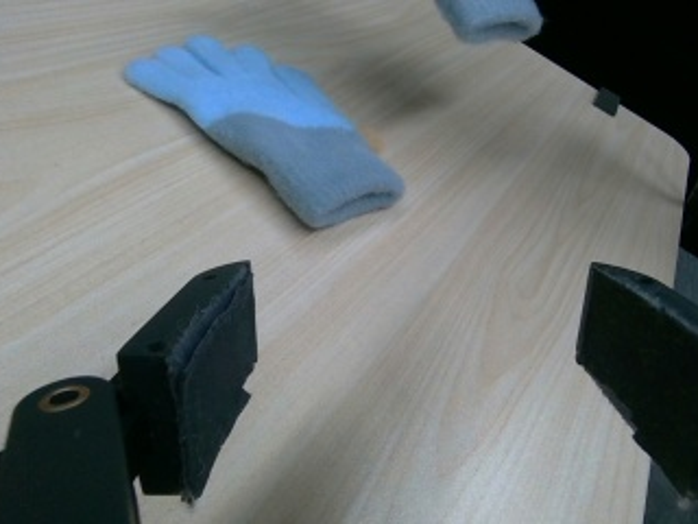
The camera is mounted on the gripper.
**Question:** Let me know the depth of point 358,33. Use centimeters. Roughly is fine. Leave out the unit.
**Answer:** 33

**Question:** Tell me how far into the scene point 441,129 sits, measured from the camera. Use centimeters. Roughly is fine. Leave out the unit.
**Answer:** 28

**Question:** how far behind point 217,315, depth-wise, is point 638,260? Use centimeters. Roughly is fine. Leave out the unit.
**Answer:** 17

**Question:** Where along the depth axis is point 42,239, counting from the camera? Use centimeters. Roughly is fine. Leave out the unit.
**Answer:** 16

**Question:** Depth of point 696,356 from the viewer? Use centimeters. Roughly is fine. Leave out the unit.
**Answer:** 7

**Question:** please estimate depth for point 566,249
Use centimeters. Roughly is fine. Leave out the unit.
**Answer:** 24

